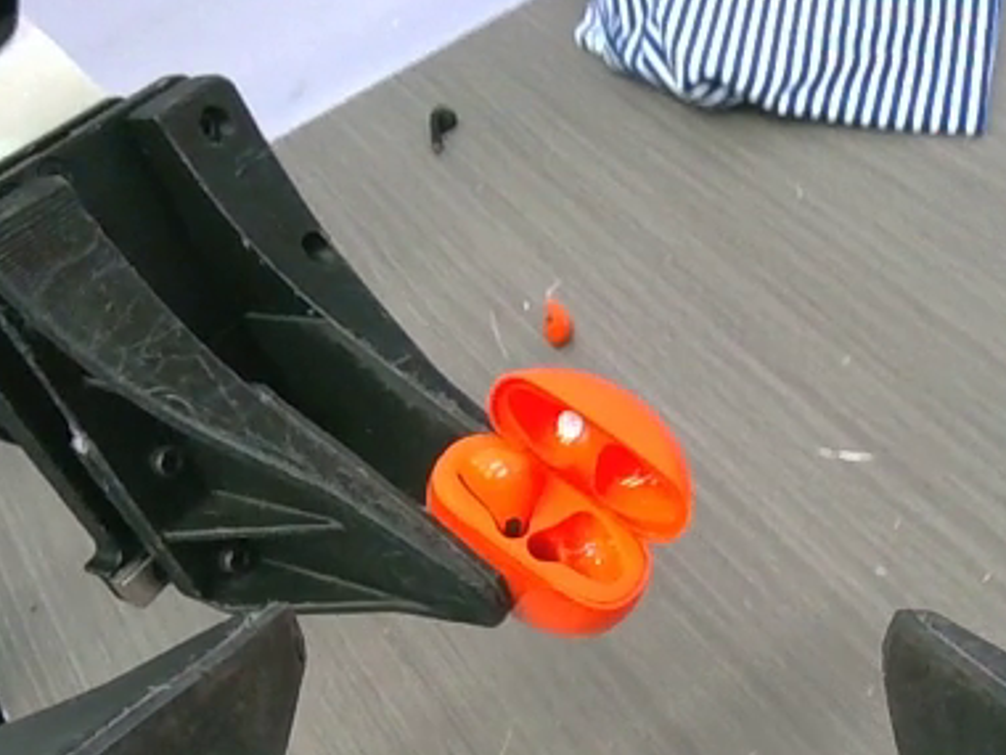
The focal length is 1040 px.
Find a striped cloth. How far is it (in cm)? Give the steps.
Location: (837, 11)
Opposite edges: (583, 19), (996, 19)
Apparent size = 996 − 583 = 413 px
True size ≈ 24.9 cm
Distance from the camera = focal length × true size / apparent size = 1040 × 24.9 / 413 = 62.7 cm
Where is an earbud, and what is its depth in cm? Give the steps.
Location: (501, 475)
Opposite edges: (481, 447), (530, 510)
Apparent size = √((530 − 481)² + (510 − 447)²) = 80 px
True size ≈ 1.6 cm
Distance from the camera = focal length × true size / apparent size = 1040 × 1.6 / 80 = 20.8 cm
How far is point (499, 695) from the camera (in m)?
0.431
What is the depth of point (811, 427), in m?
0.479
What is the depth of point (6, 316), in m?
0.193
